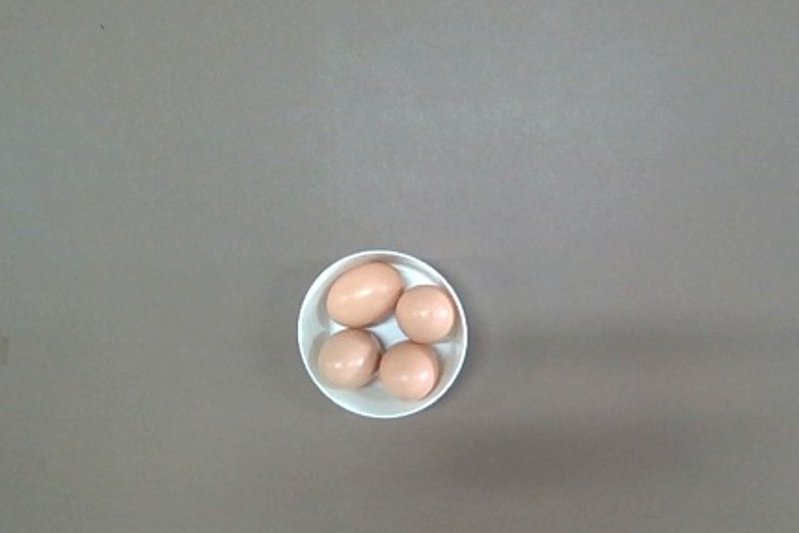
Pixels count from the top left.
Operator: Which would leave less of the scene visible when the robot holds it up to its camera, the bowl seen at (315, 325) or the egg seen at (364, 293)?
Robot: the bowl
Operator: A tally swapped the sizes of the two items. Which item, the bowl seen at (315, 325) or the egg seen at (364, 293), did it record as the small one?
Robot: the bowl
